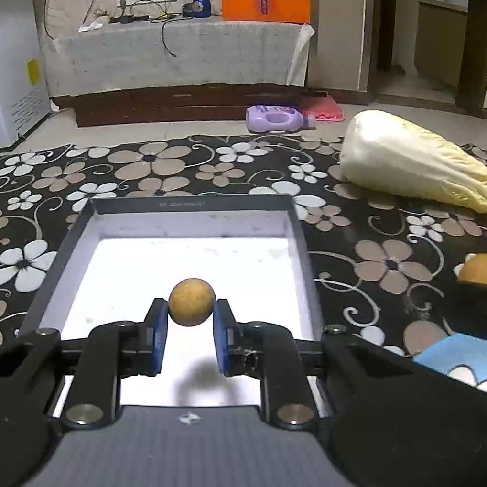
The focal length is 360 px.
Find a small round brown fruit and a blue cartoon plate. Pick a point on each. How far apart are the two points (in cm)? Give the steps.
Small round brown fruit: at (192, 302), depth ≈ 15.6 cm
Blue cartoon plate: at (474, 360), depth ≈ 16.6 cm
Difference in the image plane ≈ 19.3 cm
Depth difference = 16.6 - 15.6 = 1.0 cm
Distance = sqrt(difference in the image plane^2 + depth difference^2) = sqrt(19.3^2 + 1.0^2) = 19.3 cm
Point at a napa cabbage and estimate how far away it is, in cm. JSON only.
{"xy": [412, 164], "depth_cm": 31.0}
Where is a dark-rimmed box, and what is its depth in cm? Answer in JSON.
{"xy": [302, 269], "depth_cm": 23.4}
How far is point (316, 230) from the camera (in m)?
0.317
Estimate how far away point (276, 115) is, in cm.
155.9
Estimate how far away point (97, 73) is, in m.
1.615
